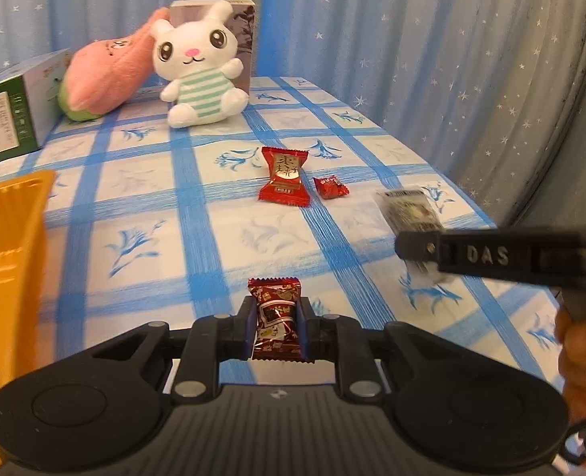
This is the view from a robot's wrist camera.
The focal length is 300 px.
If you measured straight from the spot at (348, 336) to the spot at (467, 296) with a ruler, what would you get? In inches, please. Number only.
8.7

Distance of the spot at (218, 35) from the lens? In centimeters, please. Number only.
33.0

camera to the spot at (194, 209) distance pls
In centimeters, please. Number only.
27.7

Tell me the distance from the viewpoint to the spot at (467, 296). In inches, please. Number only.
9.8

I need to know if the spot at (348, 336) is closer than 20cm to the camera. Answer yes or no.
yes

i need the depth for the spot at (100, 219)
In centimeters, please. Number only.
24.9

